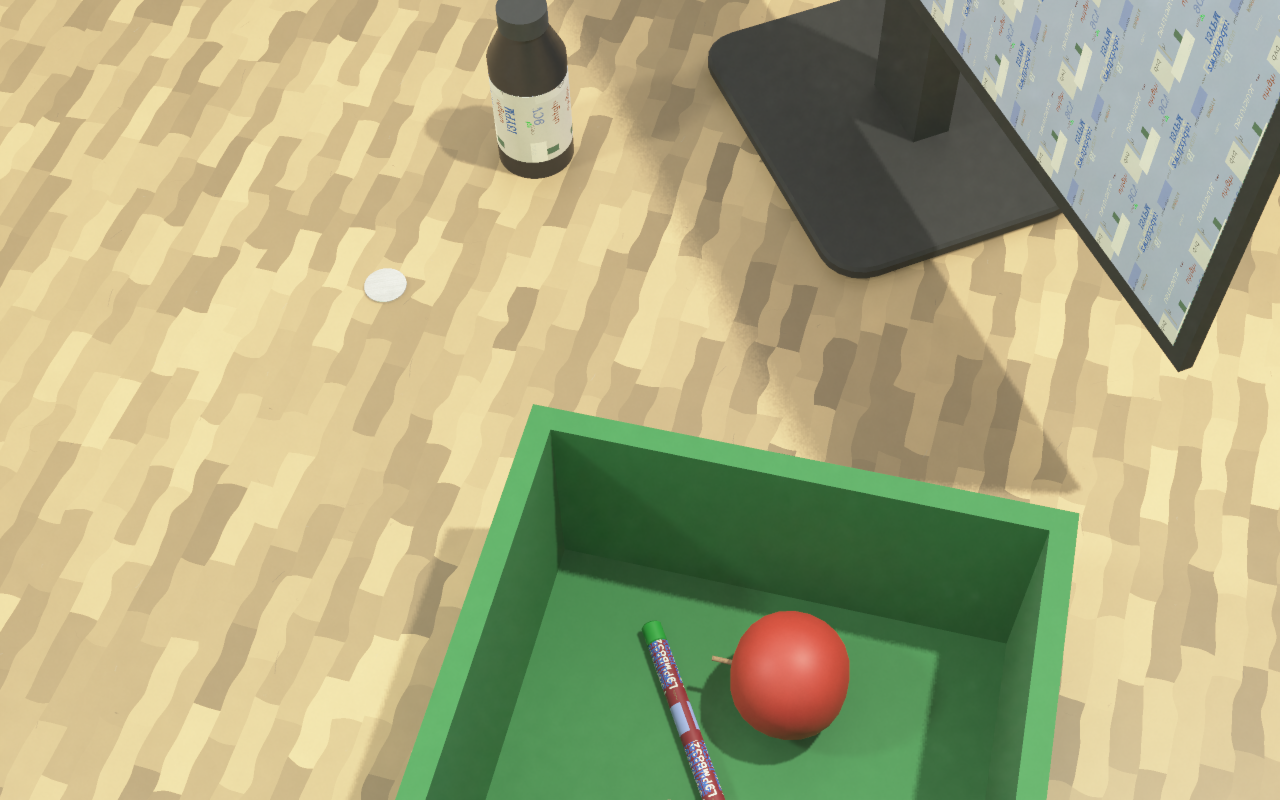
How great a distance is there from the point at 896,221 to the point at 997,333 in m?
0.095

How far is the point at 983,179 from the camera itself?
0.997 metres

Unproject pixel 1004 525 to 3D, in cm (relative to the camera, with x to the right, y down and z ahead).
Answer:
(16.7, 5.7, 73.7)

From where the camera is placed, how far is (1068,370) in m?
0.927

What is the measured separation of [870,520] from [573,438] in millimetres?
146

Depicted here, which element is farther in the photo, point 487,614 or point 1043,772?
point 487,614

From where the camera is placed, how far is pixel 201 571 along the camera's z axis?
0.864 metres

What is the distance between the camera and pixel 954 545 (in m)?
0.762

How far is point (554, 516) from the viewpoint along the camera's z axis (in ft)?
2.685

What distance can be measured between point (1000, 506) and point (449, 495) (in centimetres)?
30.8

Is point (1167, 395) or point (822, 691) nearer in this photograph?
point (822, 691)

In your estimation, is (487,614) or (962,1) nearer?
(487,614)

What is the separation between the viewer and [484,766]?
769 millimetres

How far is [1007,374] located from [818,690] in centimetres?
25.9

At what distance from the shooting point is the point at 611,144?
103.3 centimetres

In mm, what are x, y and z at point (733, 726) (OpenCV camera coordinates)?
(47, 163, 805)

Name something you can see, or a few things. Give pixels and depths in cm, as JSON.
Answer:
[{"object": "coin", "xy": [385, 285], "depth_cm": 96.9}]

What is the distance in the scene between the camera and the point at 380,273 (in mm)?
975
